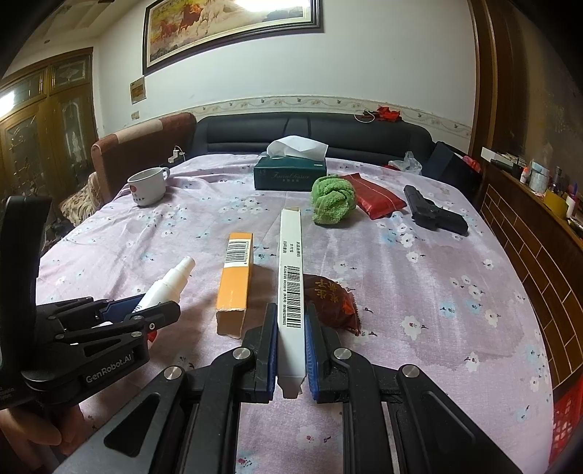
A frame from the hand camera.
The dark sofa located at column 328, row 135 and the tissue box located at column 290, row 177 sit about 1.074 meters from each other.
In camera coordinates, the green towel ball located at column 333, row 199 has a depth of 0.310 meters.
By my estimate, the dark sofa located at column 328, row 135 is 1.274 meters from the camera.
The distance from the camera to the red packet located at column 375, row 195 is 0.380 meters.
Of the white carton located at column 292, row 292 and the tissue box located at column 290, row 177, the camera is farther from the tissue box.
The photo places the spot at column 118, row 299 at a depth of 0.210 meters.
